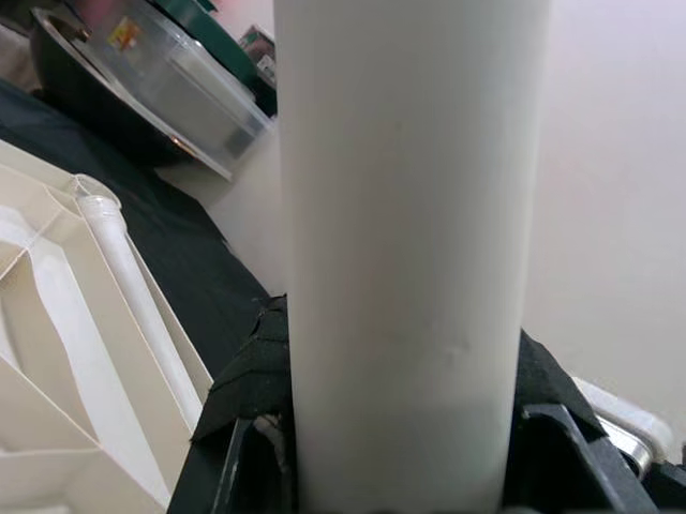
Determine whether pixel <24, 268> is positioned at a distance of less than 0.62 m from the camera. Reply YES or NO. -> YES
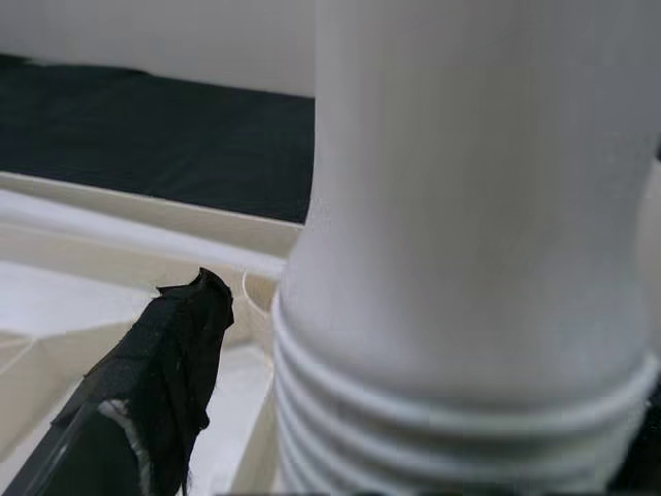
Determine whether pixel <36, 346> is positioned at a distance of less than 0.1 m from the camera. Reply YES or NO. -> NO
